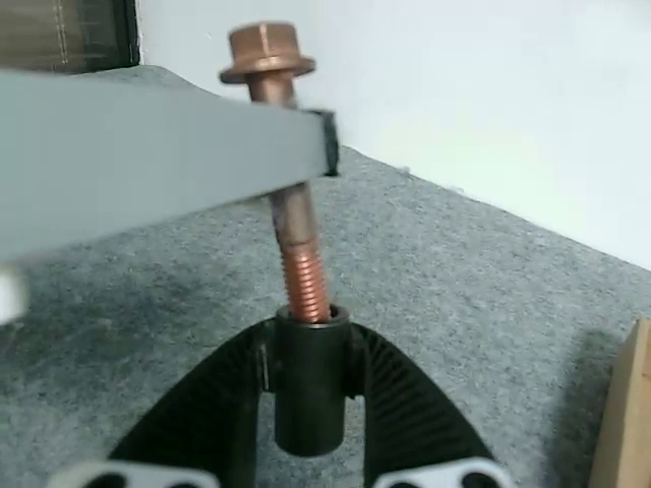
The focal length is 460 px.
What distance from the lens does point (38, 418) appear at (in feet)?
0.713

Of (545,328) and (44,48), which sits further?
(44,48)

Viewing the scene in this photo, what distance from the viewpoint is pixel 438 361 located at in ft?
0.928

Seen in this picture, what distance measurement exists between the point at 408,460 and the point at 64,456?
0.192 metres

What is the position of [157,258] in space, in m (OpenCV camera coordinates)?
(-0.128, 0.010, 0.327)

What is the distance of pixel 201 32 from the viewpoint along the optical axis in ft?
2.027

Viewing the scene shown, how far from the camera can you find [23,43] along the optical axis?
643 millimetres

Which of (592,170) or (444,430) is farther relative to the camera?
(592,170)

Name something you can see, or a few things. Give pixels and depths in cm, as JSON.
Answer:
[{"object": "black sleeve", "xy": [307, 390], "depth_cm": 11.4}]

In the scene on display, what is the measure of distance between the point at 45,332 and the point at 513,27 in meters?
0.420

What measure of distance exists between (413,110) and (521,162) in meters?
0.122

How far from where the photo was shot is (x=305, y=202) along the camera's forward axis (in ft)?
0.361

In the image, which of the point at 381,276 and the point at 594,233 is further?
the point at 594,233

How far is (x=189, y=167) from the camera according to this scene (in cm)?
6.8

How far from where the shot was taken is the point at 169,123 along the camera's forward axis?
2.56 inches

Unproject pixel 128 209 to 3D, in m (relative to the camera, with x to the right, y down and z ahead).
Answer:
(-0.028, -0.005, 0.061)

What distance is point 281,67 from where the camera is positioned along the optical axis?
97 mm

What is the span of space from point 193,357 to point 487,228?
0.958 ft
